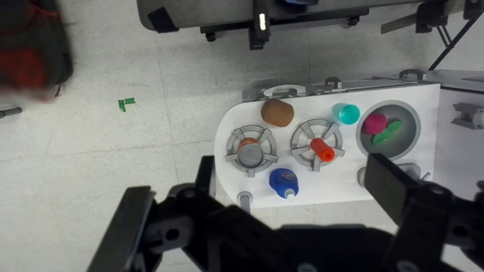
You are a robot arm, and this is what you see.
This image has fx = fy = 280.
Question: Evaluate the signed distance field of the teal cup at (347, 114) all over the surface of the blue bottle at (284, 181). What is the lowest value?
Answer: 17.5 cm

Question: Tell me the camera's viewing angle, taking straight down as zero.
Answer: 15 deg

